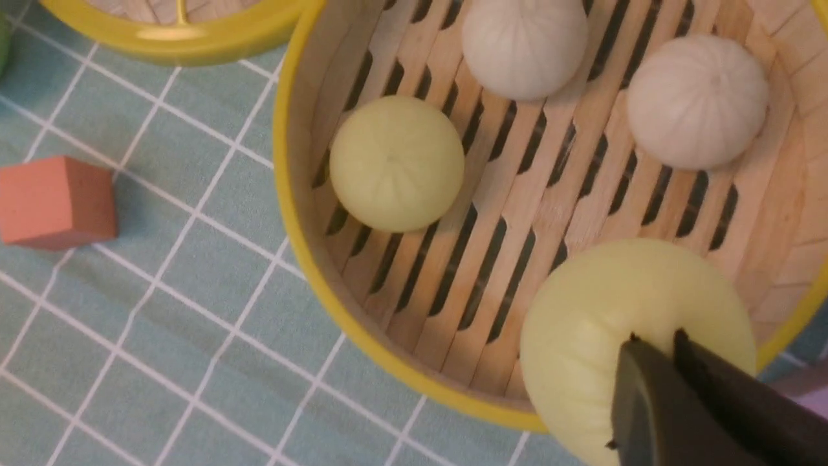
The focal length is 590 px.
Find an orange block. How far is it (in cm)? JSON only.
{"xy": [59, 215], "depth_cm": 27.2}
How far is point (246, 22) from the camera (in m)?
0.290
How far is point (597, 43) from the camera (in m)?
0.262
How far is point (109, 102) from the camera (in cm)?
31.4
